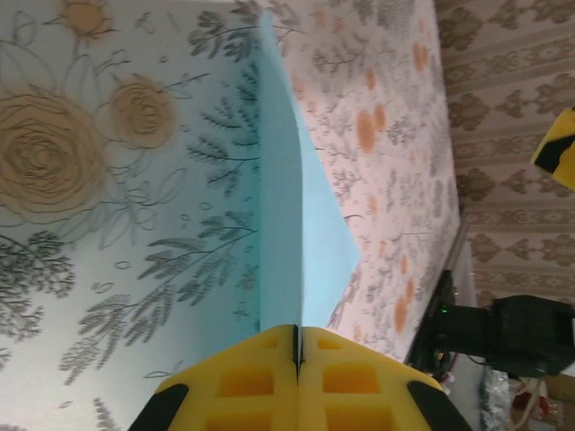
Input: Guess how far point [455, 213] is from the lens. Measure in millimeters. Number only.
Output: 630
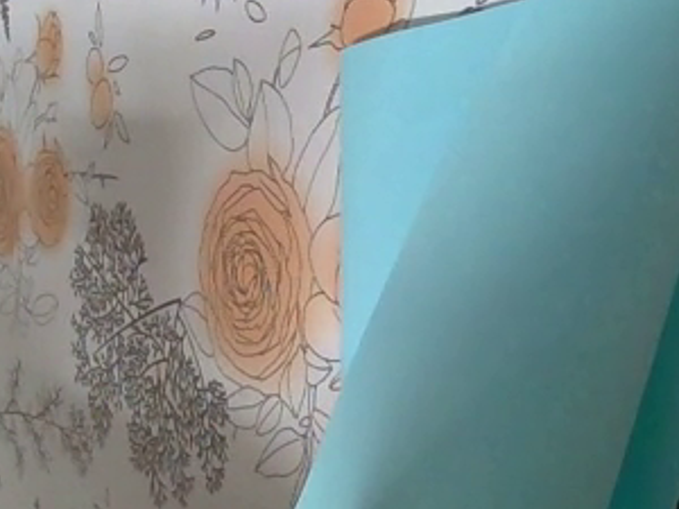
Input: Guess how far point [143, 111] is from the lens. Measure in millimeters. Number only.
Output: 204
